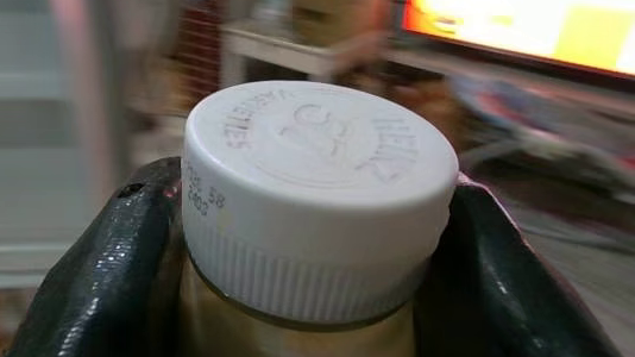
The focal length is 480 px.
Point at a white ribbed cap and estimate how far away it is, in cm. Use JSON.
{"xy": [319, 185], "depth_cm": 5.8}
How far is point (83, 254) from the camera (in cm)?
6.3
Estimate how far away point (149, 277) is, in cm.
5.9
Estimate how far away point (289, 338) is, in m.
0.06
